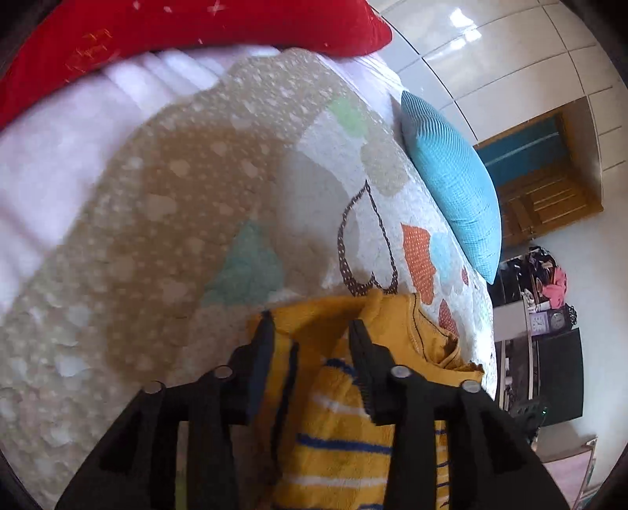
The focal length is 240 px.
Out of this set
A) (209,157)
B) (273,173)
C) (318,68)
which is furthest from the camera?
(318,68)

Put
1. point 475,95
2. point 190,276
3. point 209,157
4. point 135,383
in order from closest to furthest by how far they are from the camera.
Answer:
point 135,383, point 190,276, point 209,157, point 475,95

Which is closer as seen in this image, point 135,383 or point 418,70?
point 135,383

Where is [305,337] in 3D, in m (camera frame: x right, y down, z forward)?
(-0.004, 0.044, 0.139)

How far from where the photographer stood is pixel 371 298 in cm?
17.0

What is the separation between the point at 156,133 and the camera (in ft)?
0.354

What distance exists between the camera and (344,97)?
11.18 inches

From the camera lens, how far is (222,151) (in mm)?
140

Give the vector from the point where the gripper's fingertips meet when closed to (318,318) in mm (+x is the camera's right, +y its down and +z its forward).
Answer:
(5, 0, 18)

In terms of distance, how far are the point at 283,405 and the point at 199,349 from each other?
53mm

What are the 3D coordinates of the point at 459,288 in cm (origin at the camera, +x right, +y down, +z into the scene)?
(28.1, 4.9, 39.6)

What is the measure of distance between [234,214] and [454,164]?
1.310 ft

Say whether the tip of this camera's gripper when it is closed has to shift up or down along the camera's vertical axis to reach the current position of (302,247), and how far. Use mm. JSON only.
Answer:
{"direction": "up", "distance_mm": 45}

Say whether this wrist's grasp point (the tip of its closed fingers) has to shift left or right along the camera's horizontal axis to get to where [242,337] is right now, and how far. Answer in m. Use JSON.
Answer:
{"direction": "left", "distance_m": 0.037}

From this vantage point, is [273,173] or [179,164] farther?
[273,173]

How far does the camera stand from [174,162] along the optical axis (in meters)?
0.115

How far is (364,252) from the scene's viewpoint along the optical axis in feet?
0.741

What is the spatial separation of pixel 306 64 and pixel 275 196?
24.3 centimetres

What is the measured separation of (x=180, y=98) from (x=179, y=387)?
17.5 cm

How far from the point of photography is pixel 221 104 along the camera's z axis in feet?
0.481

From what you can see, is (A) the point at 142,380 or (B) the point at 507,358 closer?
(A) the point at 142,380

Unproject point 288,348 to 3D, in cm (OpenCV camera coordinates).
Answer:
(-1.3, 4.8, 13.0)

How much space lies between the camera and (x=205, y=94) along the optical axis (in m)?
0.137

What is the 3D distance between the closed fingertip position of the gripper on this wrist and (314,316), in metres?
0.017

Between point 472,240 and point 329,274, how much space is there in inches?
16.99

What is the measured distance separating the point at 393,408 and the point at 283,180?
0.161 metres

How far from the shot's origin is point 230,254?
5.15 inches
